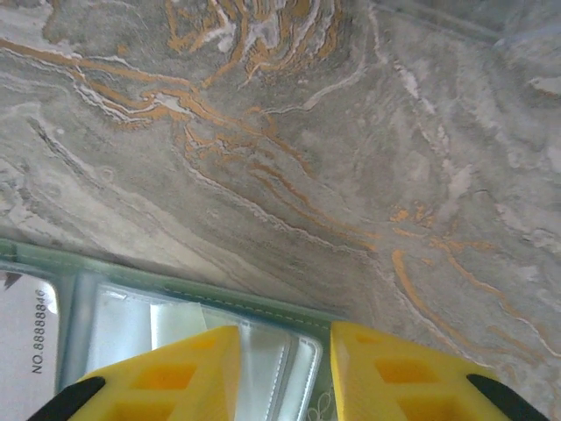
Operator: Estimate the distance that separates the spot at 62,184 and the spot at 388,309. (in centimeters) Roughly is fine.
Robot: 10 cm
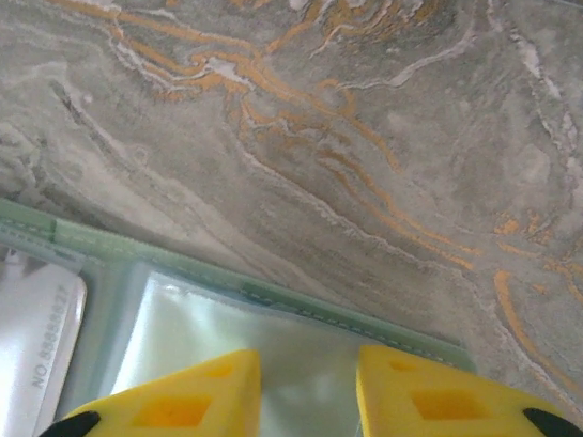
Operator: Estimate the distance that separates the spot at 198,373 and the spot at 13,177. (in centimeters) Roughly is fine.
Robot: 6 cm
